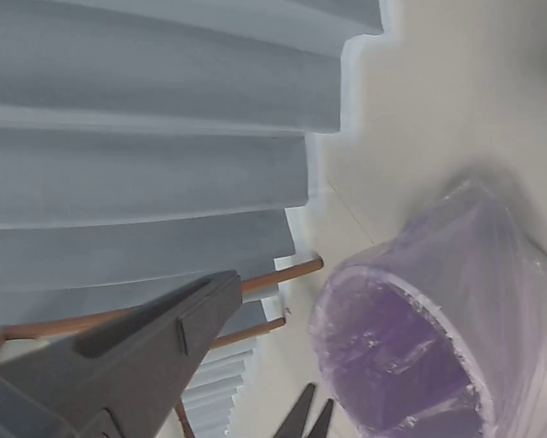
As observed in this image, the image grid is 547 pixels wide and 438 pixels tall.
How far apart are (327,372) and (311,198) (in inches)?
18.70

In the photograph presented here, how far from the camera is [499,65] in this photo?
0.34 meters

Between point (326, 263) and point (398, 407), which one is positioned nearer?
point (398, 407)

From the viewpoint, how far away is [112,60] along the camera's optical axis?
45.4cm

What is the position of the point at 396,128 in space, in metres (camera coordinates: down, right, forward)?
(-0.154, 0.211, 0.544)

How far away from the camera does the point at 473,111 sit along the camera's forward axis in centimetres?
39.7

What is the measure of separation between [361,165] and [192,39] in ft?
1.27

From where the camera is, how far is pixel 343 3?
0.45 metres

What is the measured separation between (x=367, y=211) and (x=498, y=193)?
0.29 meters

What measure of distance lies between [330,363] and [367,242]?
1.067 feet

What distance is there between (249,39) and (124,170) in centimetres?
31.9

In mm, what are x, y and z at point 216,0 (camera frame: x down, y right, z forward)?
(-294, -100, 423)

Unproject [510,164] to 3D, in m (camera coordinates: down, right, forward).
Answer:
(-0.057, 0.306, 0.364)

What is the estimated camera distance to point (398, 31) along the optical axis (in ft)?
1.62

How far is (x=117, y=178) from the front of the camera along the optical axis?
0.61m

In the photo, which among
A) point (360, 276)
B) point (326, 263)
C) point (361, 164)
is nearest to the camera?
point (360, 276)

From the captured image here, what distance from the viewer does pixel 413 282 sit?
25.9 centimetres

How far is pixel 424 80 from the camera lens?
465 millimetres

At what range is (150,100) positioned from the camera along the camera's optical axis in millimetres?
484

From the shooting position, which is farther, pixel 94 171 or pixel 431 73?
pixel 94 171

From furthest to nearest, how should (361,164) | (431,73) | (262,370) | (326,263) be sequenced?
(262,370) → (326,263) → (361,164) → (431,73)

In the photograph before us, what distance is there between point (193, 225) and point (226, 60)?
39.9 cm

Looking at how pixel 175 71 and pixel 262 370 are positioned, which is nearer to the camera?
pixel 175 71
